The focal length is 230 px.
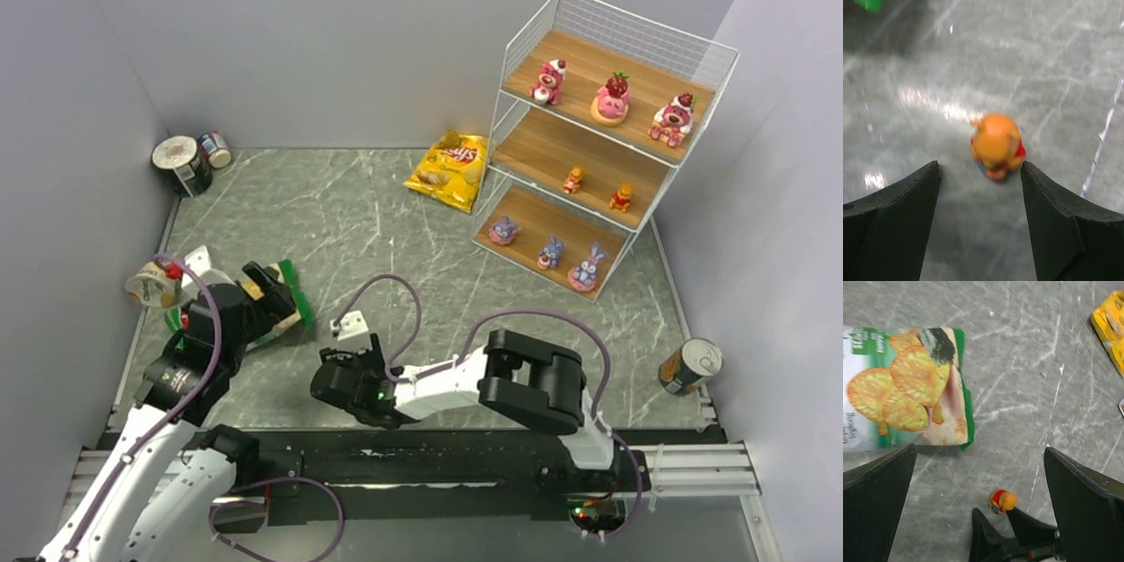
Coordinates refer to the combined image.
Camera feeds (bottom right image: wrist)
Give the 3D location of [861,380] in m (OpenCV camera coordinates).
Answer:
(-0.116, -0.039, 0.218)

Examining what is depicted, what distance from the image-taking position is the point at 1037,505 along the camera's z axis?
390 millimetres

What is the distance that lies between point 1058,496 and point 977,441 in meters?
0.248

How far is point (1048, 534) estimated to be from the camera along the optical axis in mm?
275

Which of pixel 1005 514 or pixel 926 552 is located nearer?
pixel 926 552

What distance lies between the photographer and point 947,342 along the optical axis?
0.283m

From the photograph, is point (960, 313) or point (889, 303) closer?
point (889, 303)

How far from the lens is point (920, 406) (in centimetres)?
23.9

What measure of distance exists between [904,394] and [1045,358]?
1.015 feet

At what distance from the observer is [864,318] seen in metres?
0.314

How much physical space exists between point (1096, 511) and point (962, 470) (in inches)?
10.94

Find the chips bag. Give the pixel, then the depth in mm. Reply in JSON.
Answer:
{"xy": [883, 392], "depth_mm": 224}

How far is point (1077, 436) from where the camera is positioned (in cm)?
45.4

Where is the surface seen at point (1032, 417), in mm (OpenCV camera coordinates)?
(89, -8, 413)

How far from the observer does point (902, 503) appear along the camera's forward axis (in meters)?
0.131

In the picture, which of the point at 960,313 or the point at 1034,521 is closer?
the point at 1034,521

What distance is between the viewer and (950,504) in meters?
0.327

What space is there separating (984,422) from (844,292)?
0.862 feet
